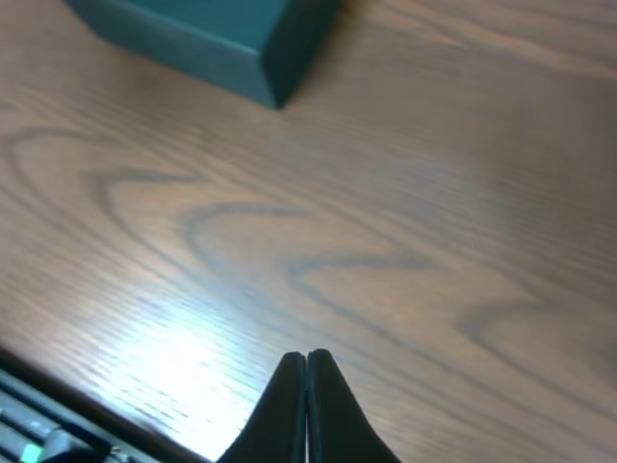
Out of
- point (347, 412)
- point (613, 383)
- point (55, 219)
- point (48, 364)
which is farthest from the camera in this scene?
point (55, 219)

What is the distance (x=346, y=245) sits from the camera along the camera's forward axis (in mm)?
324

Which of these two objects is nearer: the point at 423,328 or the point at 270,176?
the point at 423,328

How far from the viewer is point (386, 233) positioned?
32.2cm

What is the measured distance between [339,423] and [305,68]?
1.118ft

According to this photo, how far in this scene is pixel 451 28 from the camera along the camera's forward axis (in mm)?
349

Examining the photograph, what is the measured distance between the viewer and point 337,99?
1.148ft

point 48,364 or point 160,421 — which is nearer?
point 160,421

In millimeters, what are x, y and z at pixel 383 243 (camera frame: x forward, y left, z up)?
(321, -57, -9)

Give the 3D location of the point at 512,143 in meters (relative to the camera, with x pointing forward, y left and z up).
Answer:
(0.322, -0.157, 0.068)

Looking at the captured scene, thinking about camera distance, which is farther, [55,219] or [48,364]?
[55,219]

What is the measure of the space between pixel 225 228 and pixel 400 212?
0.140 metres

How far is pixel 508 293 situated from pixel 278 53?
9.44 inches

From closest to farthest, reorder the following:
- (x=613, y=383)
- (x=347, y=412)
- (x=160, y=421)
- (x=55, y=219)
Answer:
(x=347, y=412), (x=613, y=383), (x=160, y=421), (x=55, y=219)

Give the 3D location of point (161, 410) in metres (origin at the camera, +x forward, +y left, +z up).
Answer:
(0.319, 0.114, -0.138)

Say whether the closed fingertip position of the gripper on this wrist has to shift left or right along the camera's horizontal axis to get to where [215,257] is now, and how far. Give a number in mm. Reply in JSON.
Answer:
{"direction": "left", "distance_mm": 74}

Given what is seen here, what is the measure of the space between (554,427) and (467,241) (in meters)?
0.136

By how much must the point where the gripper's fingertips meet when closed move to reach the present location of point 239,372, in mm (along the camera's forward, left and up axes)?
(221, 50, -73)

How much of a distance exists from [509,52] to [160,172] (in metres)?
0.308

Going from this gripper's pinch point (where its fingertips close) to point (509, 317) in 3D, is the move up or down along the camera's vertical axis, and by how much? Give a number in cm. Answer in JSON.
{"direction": "down", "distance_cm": 2.6}

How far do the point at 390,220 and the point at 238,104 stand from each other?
165mm

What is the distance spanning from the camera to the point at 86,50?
1.302 ft

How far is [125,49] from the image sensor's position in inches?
15.38

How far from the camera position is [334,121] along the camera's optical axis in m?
0.347

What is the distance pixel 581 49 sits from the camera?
32.9 cm

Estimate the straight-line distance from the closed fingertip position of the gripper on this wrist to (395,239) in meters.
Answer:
0.237

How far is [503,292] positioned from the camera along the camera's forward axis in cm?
30.1
